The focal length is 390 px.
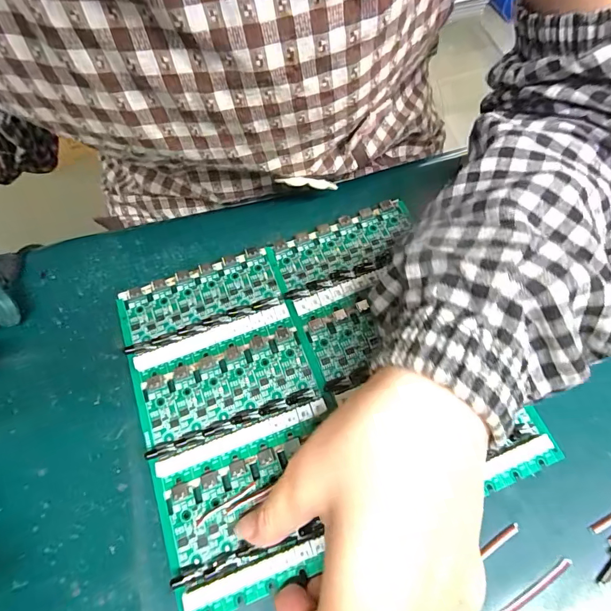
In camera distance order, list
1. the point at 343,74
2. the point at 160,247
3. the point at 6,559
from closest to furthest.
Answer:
the point at 343,74, the point at 6,559, the point at 160,247

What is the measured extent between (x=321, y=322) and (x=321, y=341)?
0.01m

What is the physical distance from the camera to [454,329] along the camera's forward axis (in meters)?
0.14

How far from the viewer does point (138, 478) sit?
21.8 cm

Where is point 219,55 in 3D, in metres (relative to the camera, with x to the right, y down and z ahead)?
(-0.037, -0.106, 0.172)

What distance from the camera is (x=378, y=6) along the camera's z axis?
16.0 centimetres

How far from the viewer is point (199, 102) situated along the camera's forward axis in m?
0.19

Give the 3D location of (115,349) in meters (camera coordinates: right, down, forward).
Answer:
(-0.119, 0.028, 0.250)

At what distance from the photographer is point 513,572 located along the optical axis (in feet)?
0.62

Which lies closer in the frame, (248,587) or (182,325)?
(248,587)

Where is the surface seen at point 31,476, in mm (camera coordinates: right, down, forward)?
(-152, 95, 220)

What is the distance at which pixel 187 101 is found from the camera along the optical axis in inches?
7.34

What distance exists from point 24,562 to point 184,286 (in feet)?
0.55

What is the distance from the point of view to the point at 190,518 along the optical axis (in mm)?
204

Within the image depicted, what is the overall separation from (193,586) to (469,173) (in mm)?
244

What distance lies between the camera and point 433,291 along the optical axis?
0.16 meters

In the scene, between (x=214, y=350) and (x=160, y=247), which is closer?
(x=214, y=350)

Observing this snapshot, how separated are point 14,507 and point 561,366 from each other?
27.8cm

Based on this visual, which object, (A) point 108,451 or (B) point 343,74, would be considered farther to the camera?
(A) point 108,451

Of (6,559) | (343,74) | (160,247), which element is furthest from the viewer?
(160,247)

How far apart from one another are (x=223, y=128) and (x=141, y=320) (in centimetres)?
12.8

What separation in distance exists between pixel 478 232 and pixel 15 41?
208mm

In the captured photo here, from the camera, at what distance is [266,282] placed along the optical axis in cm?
25.9
